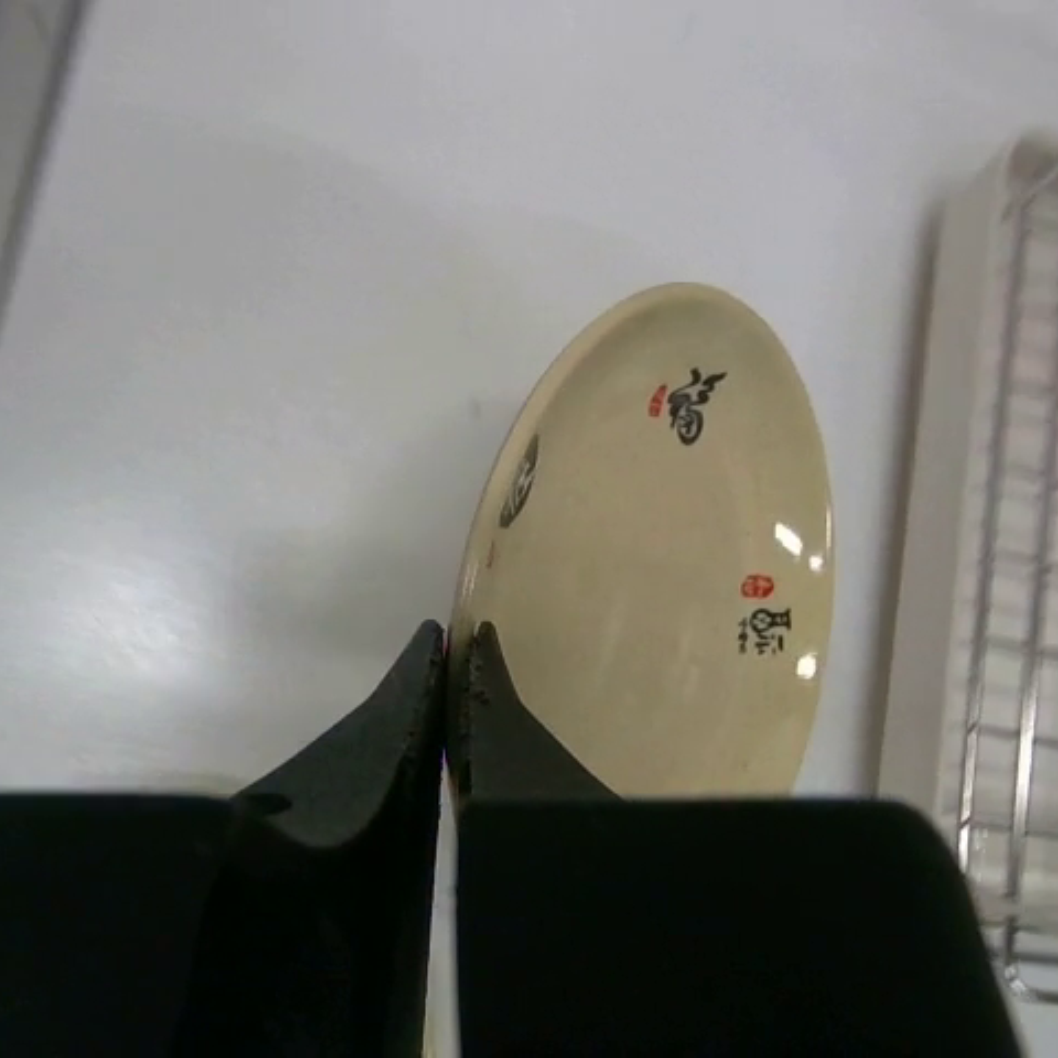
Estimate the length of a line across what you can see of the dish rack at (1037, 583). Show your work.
True size ≈ 32.6 cm
Opposite edges: (1038, 135), (1038, 1001)
Apparent size = 1001 − 135 = 866 px
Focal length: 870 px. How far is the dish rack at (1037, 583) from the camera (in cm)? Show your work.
Depth = focal length × true size / apparent size = 870 × 32.6 / 866 = 32.8 cm
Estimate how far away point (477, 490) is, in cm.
29.9
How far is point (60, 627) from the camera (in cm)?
26.3
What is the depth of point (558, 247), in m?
0.316
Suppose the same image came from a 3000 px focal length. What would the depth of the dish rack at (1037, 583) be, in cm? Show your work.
Depth = focal length × true size / apparent size = 3000 × 32.6 / 866 = 112.9 cm
